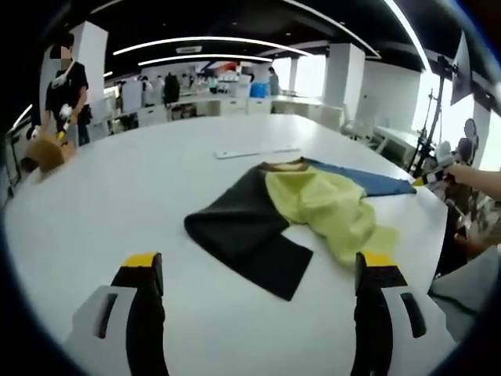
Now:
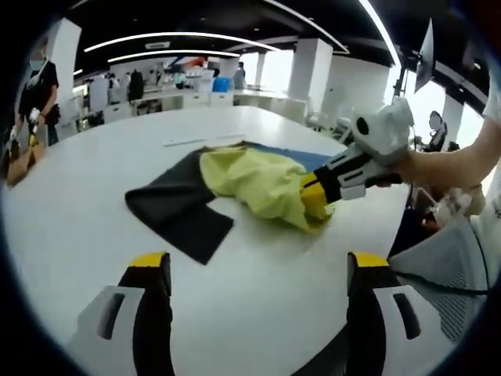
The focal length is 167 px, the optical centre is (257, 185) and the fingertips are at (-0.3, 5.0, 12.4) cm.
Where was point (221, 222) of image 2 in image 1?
[300, 254]
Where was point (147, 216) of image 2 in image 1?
[217, 247]
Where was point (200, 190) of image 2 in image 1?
[274, 217]
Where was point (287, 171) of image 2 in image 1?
[359, 198]
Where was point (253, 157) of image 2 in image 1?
[323, 181]
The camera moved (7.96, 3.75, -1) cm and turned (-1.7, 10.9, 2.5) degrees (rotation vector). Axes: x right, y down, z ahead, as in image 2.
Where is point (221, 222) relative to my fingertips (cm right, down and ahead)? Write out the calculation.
In image 1: (300, 254)
Lens distortion: too large to triangulate
Depth by eye ~ 25.2 cm
Right of the camera ~ -5.7 cm
Down from the camera ~ 5.7 cm
Offset = (right, down, depth) - fingertips = (-5.7, 5.7, 25.2) - (-0.3, 5.0, 12.4) = (-5.4, 0.7, 12.8) cm
Between the fingers? no
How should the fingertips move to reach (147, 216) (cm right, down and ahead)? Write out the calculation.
In image 1: (217, 247)
Lens distortion: too large to triangulate
Depth by eye ~ 21.9 cm
Right of the camera ~ -17.4 cm
Down from the camera ~ 5.0 cm
Offset = (right, down, depth) - fingertips = (-17.4, 5.0, 21.9) - (-0.3, 5.0, 12.4) = (-17.1, 0.0, 9.5) cm
Between the fingers? no
